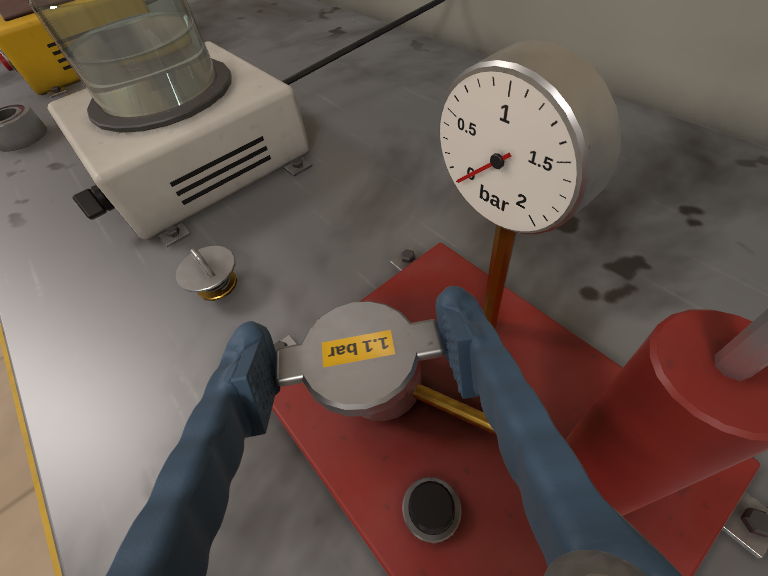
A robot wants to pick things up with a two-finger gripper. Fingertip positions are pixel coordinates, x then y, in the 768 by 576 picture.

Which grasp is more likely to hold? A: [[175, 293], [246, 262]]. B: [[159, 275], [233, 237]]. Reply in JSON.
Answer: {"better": "A", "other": "slips"}

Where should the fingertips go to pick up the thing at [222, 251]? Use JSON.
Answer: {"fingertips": [[171, 297], [246, 254]]}

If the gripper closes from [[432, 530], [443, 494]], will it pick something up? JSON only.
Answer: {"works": false, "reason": "too_narrow"}

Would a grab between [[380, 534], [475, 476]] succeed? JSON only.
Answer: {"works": true}

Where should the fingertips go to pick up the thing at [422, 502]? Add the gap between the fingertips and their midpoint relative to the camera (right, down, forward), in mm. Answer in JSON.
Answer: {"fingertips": [[392, 509], [473, 510]], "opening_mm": 47, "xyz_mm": [28, 128, 231]}

